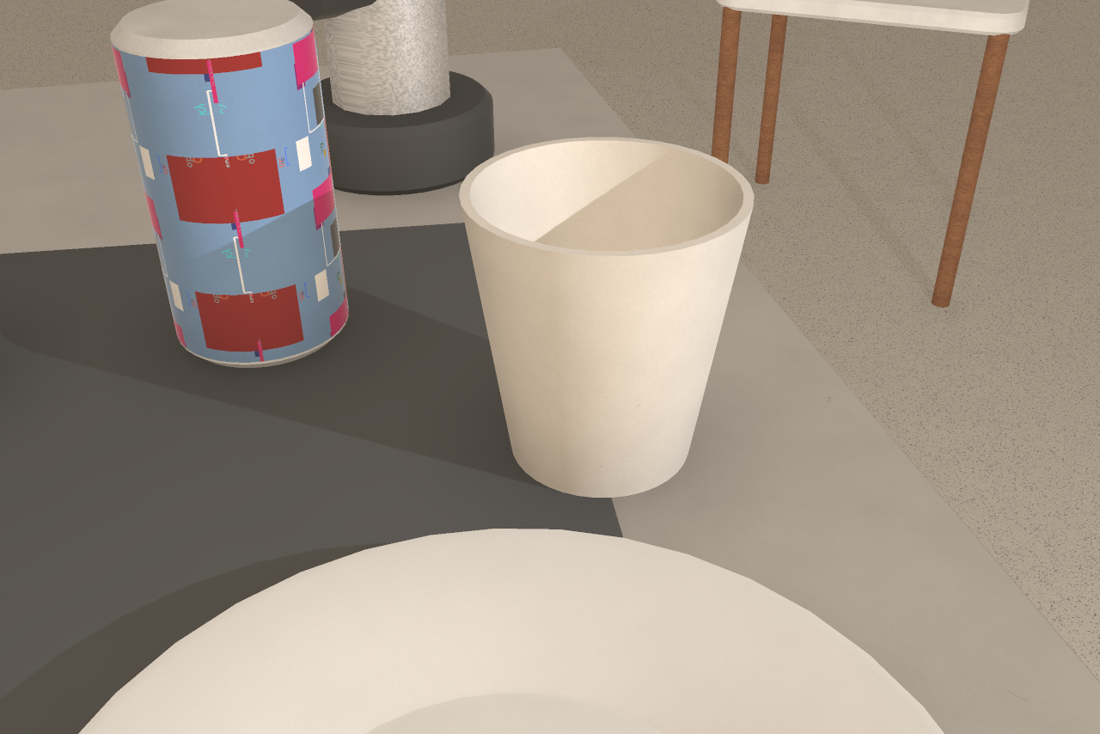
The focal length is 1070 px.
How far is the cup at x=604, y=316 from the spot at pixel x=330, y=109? Somewhere around 30.3 cm.
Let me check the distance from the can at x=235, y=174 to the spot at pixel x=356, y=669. Approximately 17.5 cm.
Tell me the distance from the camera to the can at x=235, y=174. Estimated at 35.6 cm.
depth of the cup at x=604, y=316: Depth: 29.0 cm.
